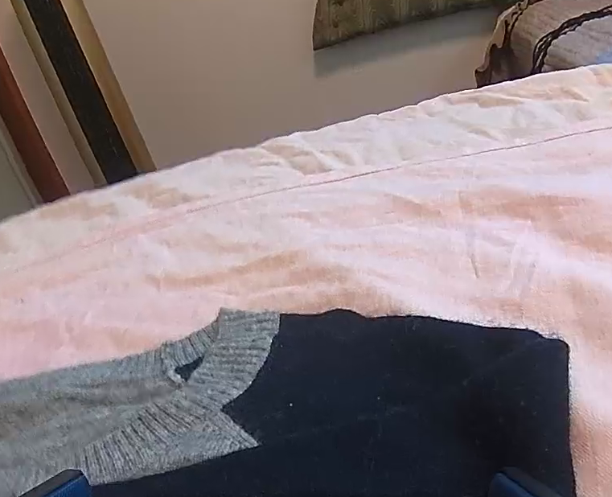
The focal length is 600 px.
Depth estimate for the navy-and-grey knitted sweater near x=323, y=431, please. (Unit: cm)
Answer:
~17.2 cm.
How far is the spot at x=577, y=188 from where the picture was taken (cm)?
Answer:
~26.3 cm.
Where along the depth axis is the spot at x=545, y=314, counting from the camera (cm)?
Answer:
~19.3 cm.
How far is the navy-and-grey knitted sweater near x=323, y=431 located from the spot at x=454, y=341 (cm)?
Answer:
~5.3 cm.
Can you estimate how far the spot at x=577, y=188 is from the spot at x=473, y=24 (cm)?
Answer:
~101.5 cm.
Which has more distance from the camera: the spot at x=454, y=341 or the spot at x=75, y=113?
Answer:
The spot at x=75, y=113.
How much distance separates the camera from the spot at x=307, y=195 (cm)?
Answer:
~36.2 cm.
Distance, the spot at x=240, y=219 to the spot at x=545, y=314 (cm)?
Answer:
~21.2 cm.
